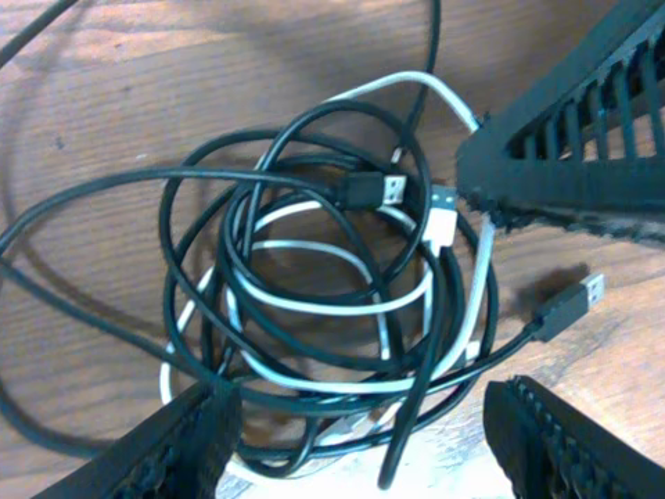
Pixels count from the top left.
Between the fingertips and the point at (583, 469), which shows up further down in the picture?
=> In the picture, the point at (583, 469) appears further down.
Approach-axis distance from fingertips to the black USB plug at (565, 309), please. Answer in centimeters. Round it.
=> It's 8 cm.
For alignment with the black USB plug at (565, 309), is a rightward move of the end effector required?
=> yes
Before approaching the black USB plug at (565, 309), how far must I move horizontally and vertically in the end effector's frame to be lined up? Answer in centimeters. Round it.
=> It's 9 cm right and 3 cm down.
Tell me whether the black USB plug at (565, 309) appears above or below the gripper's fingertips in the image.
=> The black USB plug at (565, 309) appears above the gripper's fingertips in the image.
